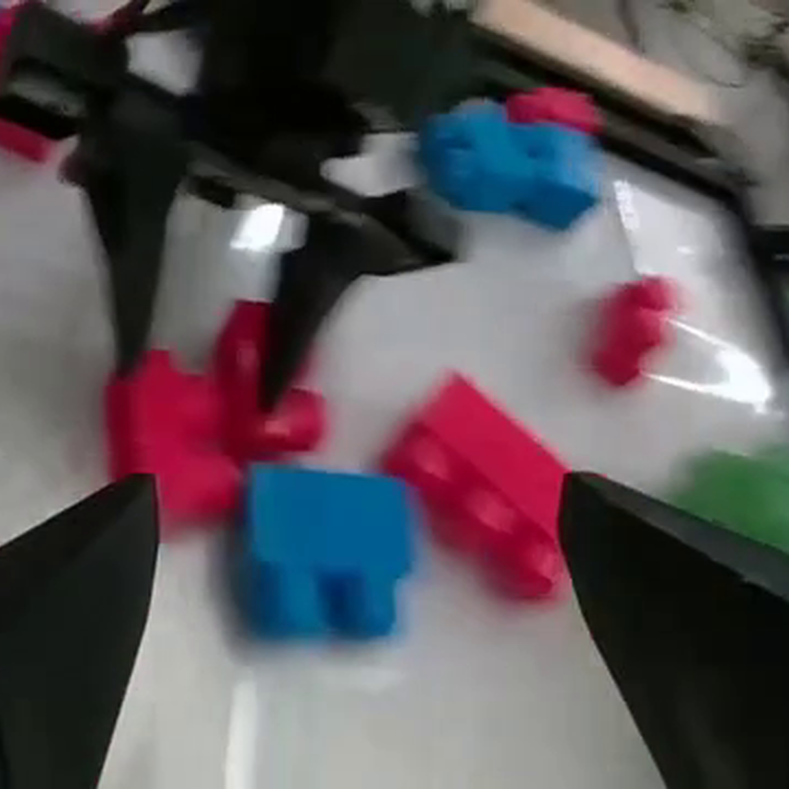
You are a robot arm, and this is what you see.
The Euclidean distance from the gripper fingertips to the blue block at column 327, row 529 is 0.157 meters.
